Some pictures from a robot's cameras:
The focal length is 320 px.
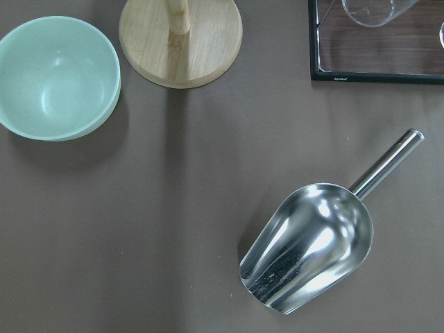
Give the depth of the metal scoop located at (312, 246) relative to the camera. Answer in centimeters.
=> 33.4 cm
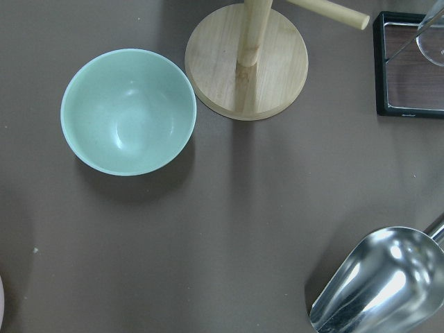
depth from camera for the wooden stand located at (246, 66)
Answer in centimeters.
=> 38.1 cm
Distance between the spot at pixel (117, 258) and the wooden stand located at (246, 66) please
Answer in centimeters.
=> 26.3 cm
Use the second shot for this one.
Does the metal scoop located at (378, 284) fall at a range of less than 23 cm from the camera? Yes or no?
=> no
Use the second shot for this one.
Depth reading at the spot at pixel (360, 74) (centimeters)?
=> 39.9 cm
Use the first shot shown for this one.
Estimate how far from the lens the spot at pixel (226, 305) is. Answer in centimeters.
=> 34.4 cm
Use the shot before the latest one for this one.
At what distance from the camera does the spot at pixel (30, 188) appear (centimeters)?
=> 35.6 cm
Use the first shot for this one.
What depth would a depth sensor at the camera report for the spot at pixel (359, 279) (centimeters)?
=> 35.4 cm
